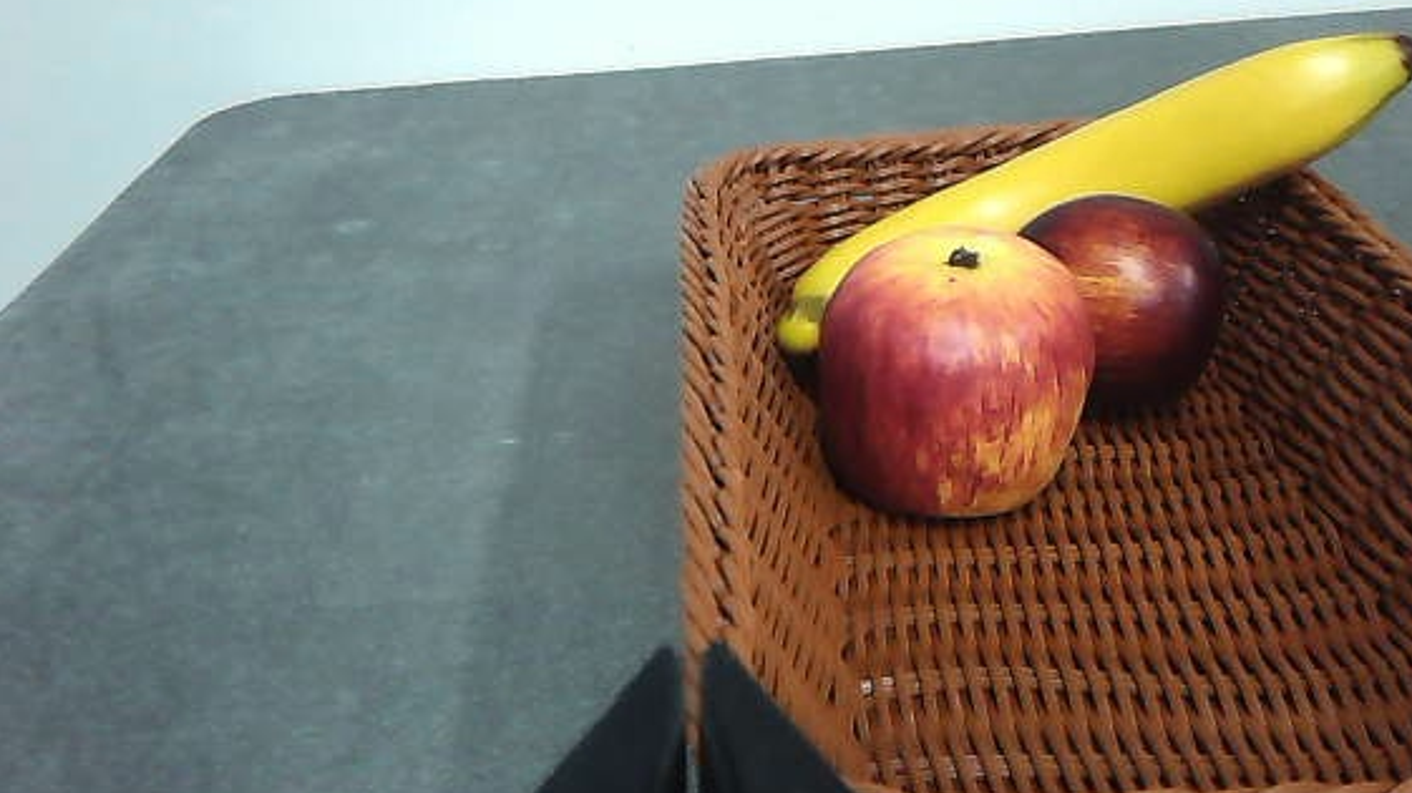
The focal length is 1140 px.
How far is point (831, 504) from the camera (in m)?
0.311
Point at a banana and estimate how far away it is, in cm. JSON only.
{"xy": [1128, 152], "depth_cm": 35.3}
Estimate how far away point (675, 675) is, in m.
0.114
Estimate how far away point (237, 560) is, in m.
0.326
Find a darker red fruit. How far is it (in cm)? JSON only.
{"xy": [1128, 290], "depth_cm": 31.1}
